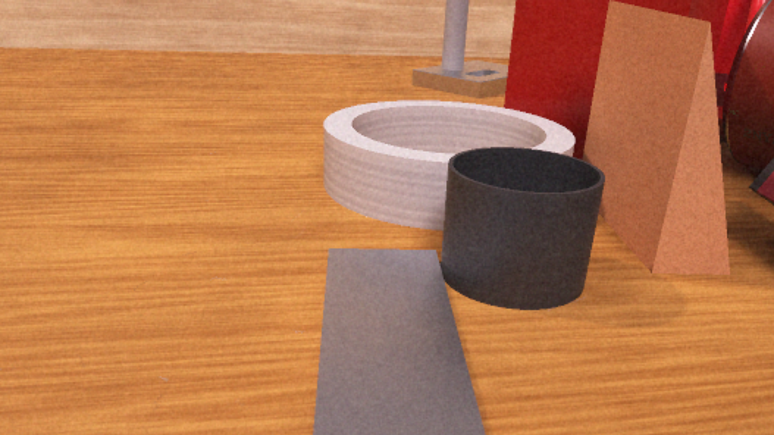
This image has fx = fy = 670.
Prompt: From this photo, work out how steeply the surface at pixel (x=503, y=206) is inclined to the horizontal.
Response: 90 deg

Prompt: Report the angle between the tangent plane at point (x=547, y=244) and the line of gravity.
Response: 0 deg

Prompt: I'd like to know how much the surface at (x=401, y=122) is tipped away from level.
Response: 90 deg

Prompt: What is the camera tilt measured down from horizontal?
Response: 21 deg

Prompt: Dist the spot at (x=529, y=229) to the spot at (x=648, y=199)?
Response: 6.0cm

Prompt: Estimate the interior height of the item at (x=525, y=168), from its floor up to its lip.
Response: 2.8cm

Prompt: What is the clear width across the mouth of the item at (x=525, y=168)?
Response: 4.0cm

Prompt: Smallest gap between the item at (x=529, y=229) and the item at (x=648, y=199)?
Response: 2.3cm

